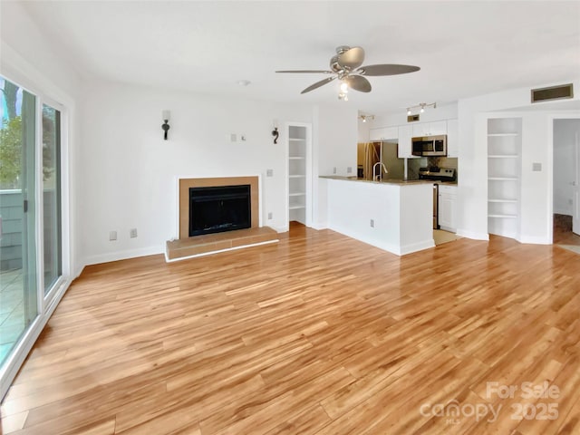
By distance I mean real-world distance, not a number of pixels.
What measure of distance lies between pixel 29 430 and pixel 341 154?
5.70 m

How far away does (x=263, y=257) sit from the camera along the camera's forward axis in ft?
13.9

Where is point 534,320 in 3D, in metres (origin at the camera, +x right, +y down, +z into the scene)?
(2.10, 0.88, 2.46)

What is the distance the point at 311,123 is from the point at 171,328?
4.55 metres

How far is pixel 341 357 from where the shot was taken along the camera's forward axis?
2.03 metres

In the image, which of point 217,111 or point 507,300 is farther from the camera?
point 217,111

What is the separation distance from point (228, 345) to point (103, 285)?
6.75 feet

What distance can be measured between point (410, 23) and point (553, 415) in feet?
9.21

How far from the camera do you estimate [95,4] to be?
6.76ft

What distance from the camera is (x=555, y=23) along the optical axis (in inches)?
93.2

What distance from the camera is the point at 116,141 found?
13.3 ft

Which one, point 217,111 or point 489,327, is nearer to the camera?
point 489,327

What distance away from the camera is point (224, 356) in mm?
2061

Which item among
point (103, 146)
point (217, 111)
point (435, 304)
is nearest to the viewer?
point (435, 304)

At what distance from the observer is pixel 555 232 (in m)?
5.43

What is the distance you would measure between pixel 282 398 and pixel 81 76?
433 centimetres

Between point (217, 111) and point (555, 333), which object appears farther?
point (217, 111)

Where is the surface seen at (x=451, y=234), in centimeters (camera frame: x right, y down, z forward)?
(302, 31, 533)

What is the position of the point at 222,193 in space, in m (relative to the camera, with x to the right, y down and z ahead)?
(-1.16, -0.41, 4.90)

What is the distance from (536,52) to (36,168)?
490 centimetres

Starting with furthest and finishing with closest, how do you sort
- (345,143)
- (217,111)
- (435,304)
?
1. (345,143)
2. (217,111)
3. (435,304)

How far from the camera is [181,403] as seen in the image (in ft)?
5.39

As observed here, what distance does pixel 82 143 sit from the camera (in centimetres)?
382
